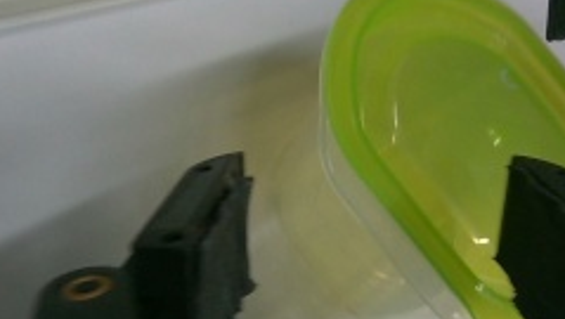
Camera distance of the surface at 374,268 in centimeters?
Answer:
Around 17cm
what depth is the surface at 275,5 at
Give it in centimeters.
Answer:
Around 21cm
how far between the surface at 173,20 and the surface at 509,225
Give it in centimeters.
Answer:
Around 13cm
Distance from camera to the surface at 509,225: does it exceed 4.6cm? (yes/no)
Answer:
Yes
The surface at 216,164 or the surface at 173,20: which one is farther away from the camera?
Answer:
The surface at 173,20
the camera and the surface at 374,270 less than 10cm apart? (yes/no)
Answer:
No
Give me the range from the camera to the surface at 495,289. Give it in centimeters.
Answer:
Around 9cm
